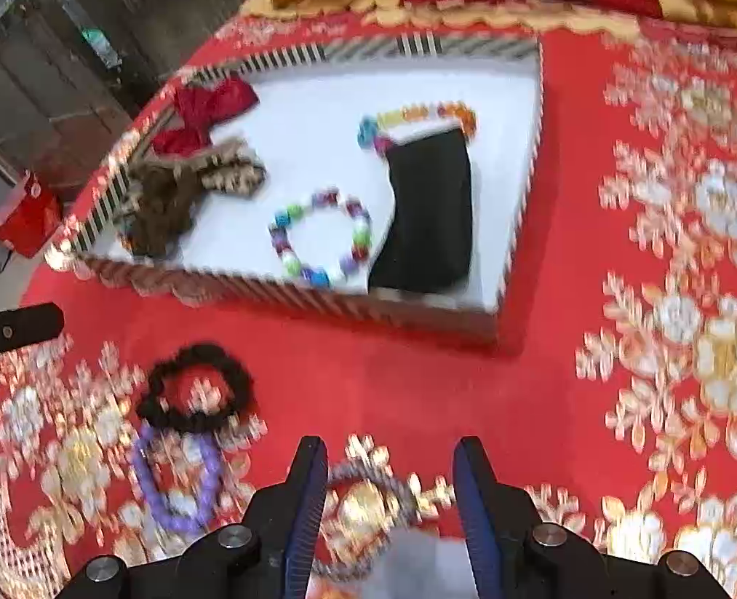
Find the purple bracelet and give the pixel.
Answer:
[175,487]

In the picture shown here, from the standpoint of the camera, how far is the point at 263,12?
20.21 inches

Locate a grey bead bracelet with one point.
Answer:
[360, 522]

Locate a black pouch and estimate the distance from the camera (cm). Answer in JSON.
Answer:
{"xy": [433, 213], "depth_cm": 21.4}

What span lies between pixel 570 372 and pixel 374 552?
124mm

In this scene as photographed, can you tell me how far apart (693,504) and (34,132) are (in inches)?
90.80

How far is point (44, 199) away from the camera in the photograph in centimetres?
195.0

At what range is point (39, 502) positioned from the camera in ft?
0.805

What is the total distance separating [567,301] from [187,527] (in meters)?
0.232

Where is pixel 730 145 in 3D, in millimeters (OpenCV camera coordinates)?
(256, -117, 229)

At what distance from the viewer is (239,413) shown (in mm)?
223

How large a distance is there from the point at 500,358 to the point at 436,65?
24.5 centimetres

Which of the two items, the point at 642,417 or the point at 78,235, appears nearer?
the point at 642,417

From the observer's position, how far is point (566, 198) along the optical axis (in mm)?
244

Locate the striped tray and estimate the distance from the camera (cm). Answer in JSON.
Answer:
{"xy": [305, 292], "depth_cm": 22.1}

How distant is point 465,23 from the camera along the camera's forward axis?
36.8cm

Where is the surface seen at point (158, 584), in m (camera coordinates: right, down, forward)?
(-0.040, 0.052, 0.065)

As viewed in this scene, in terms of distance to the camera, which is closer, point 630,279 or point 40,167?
point 630,279

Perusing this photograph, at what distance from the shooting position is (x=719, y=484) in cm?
14.6

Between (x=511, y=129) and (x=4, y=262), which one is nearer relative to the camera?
(x=511, y=129)

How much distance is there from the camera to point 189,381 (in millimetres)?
252
